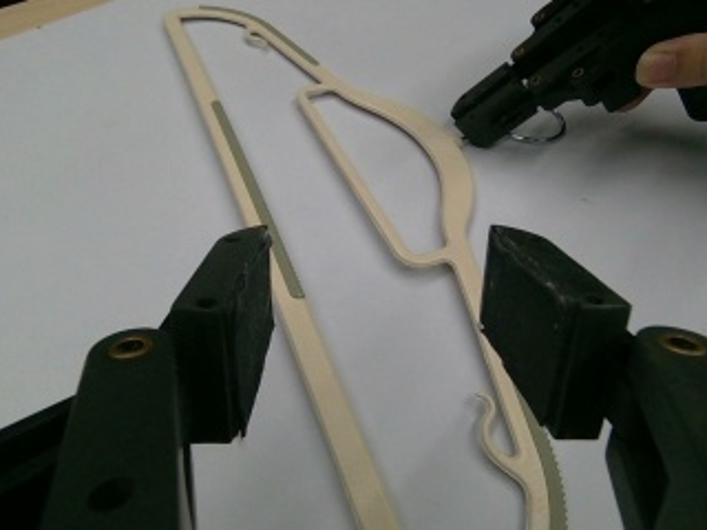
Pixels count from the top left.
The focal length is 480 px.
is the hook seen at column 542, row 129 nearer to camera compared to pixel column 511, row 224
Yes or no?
No.
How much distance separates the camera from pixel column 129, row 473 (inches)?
Roughly 2.1 in from the viewpoint.
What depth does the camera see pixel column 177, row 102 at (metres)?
Its depth is about 0.296 m.
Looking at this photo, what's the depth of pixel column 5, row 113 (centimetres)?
About 28.1 cm from the camera.
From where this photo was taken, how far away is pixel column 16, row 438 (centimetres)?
I'd estimate 6.8 cm.
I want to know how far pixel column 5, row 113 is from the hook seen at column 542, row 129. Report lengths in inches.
Approximately 12.8 in.
